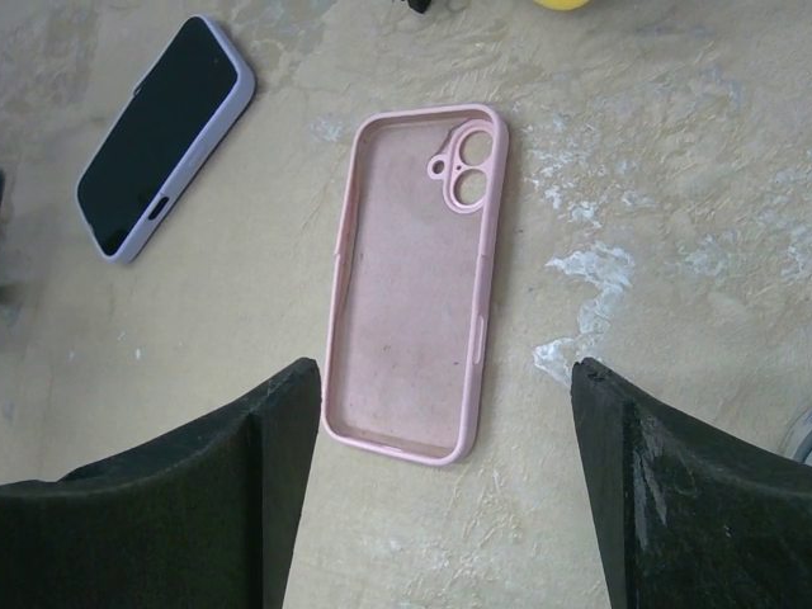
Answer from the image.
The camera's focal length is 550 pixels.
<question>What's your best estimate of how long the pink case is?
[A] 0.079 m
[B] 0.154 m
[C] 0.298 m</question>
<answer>[B] 0.154 m</answer>
